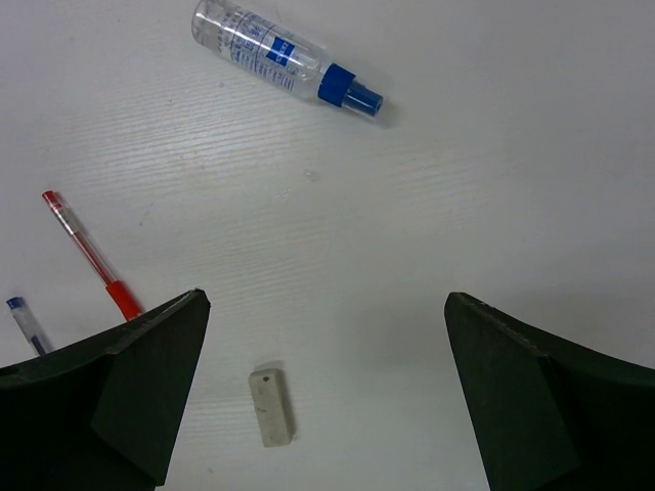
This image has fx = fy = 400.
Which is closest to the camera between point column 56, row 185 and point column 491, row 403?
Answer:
point column 491, row 403
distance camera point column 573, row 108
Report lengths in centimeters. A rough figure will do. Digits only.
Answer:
25
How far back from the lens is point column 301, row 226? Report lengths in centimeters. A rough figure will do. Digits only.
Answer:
28
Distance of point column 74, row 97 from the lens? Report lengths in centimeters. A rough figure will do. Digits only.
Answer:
29
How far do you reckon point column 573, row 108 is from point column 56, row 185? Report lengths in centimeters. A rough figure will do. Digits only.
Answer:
36
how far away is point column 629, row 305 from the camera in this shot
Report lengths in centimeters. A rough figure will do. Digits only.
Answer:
25
